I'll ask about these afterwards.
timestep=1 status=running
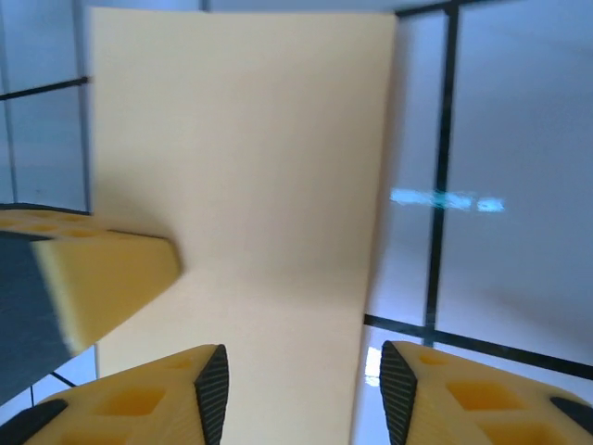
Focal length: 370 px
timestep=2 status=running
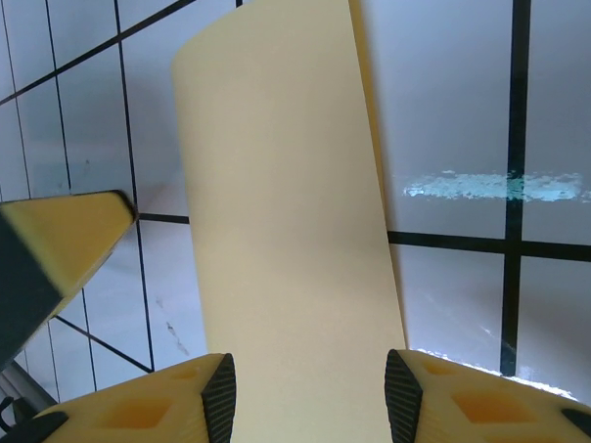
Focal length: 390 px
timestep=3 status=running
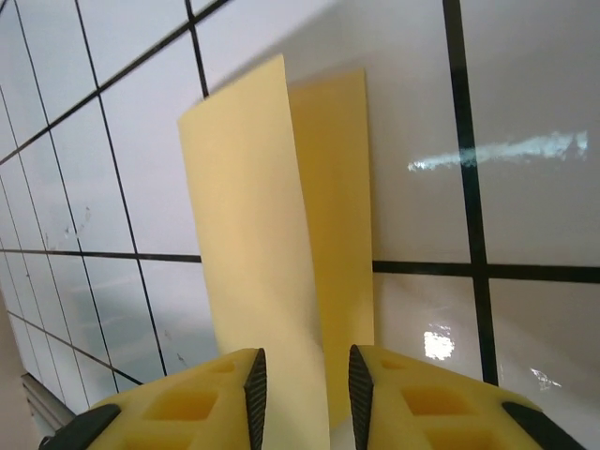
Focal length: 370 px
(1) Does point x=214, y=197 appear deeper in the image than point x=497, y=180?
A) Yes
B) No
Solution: A
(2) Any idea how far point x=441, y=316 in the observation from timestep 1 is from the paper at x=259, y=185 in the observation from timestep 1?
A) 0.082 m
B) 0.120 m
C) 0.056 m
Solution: A
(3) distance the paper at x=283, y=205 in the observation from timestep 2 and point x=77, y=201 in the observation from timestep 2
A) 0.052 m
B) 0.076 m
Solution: B
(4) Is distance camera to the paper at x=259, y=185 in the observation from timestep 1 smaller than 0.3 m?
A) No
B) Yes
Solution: B
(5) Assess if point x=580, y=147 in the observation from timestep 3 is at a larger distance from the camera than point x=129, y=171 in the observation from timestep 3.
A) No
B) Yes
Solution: A
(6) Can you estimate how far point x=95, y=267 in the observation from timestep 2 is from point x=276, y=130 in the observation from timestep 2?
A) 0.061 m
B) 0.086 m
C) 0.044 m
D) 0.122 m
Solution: B
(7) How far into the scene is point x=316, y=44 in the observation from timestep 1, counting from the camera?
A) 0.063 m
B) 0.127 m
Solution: B
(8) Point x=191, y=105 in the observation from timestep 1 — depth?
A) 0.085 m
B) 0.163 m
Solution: B
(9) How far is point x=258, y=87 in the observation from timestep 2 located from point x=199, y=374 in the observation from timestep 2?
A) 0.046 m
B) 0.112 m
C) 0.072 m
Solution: B
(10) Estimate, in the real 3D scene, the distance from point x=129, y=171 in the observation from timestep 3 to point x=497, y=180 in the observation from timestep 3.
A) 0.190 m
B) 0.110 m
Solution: A
